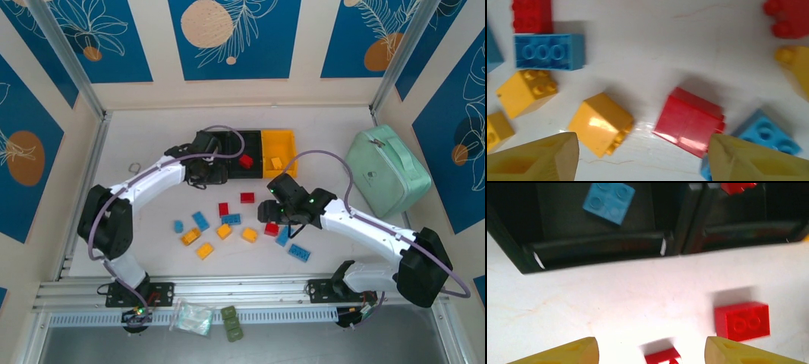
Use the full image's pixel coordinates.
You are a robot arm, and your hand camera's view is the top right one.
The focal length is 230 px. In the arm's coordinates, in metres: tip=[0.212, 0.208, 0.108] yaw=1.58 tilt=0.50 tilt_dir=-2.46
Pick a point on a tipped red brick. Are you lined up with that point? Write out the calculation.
Tipped red brick: at (689, 121)
Going straight down, the gripper lands at: (673, 105)
Offset right in the image ≈ 0.011 m
Offset up in the image ≈ -0.009 m
Image right, in the arm's axes = (cos(yaw), sin(yaw)) = (cos(1.58), sin(1.58)) = (-0.009, 1.000)
Image up, in the arm's axes = (-sin(yaw), cos(yaw)) = (-1.000, -0.009)
Move = offset right · image right + offset up · image up = 0.011 · (-0.009, 1.000) + (-0.009) · (-1.000, -0.009) = (0.009, 0.011) m
New position = tip + move = (0.212, 0.208) + (0.009, 0.011) = (0.221, 0.219) m
Length of the move = √(0.009² + 0.011²) = 0.014 m
Lined up (within 0.02 m)? 0.014 < 0.02, so yes
